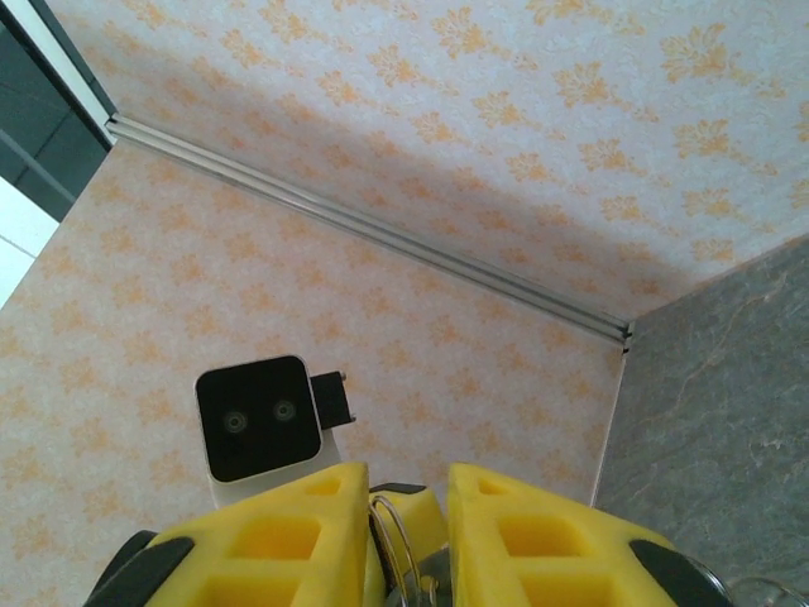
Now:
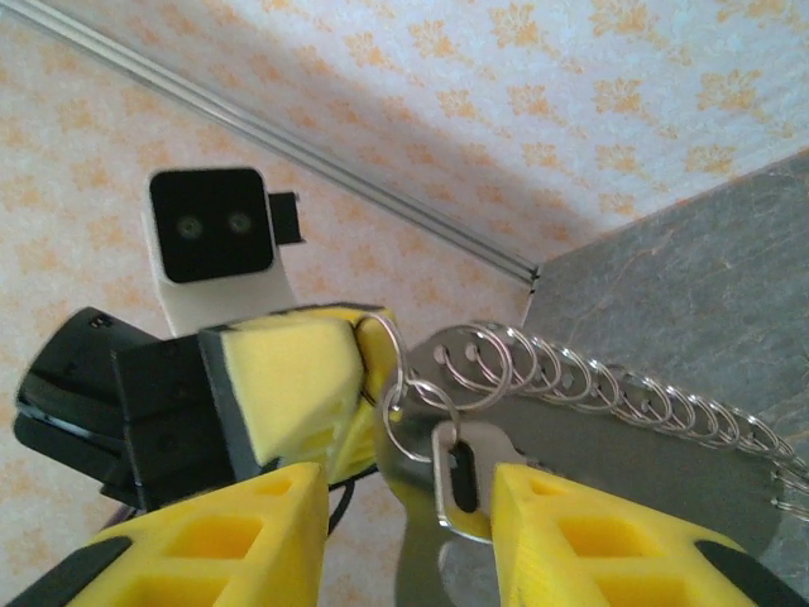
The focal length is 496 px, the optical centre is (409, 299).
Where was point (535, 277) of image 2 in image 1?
[627, 335]
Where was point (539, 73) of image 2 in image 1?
[611, 127]
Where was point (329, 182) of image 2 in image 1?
[404, 256]
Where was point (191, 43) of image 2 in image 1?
[271, 143]
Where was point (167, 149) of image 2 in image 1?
[252, 240]
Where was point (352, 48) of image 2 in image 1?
[419, 128]
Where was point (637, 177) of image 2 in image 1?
[734, 220]
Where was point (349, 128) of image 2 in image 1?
[420, 202]
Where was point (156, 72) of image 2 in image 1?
[241, 172]
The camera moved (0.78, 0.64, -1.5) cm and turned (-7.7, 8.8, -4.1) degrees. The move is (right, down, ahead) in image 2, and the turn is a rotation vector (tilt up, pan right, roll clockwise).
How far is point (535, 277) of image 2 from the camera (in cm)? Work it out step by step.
Match in image 1: (627, 335)
Lens distortion: small
Without the rotation = (627, 335) rotated by (7.7, -8.8, 4.1) degrees = (540, 280)
Disparity in x = 540 − 535 = 5 px, too small to triangulate
Depth ≈ 91.3 cm
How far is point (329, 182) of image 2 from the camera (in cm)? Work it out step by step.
Match in image 1: (404, 256)
Lens distortion: small
Without the rotation = (404, 256) rotated by (7.7, -8.8, 4.1) degrees = (332, 183)
Disparity in x = 332 − 329 = 3 px, too small to triangulate
Depth ≈ 85.4 cm
